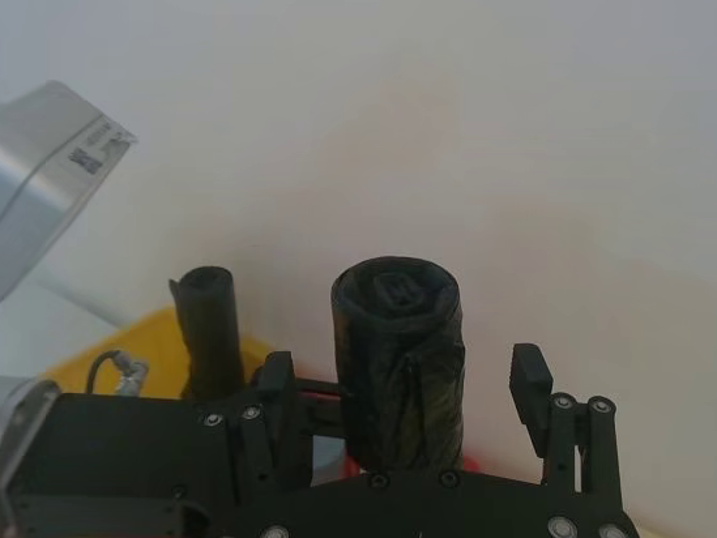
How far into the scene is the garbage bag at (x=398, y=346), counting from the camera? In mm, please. Its depth is about 138 mm.
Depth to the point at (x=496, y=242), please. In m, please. That's 0.315 m.
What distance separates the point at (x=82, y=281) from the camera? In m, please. Looks like 0.647 m.
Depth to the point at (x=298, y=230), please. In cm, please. Roughly 40.6 cm.
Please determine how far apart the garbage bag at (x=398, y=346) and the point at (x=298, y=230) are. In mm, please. About 280 mm, straight-line.
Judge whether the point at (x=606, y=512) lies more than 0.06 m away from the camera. Yes.
